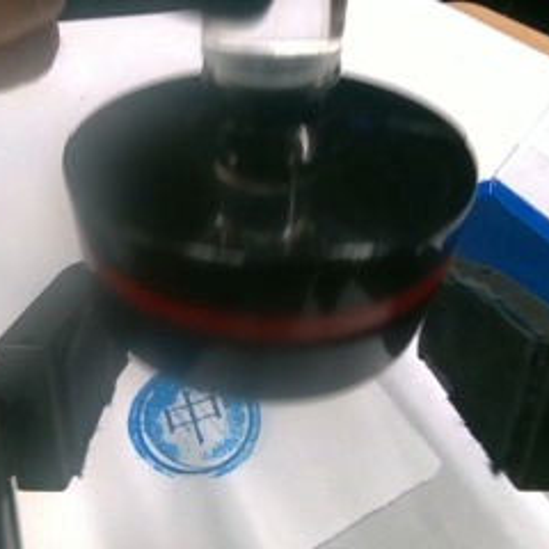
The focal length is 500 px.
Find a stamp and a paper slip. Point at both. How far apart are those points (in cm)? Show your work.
Stamp: at (193, 428), depth ~ 16.6 cm
Paper slip: at (216, 472), depth ~ 15.7 cm
Offset in the image plane ~ 1.3 cm
Depth offset = 16.6 - 15.7 = 0.9 cm
Total distance = sqrt(offset in the image plane**2 + depth offset**2) = sqrt(1.3**2 + 0.9**2) = 1.6 cm
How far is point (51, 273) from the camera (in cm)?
21.4
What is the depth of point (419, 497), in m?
0.15
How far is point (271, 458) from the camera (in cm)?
16.1
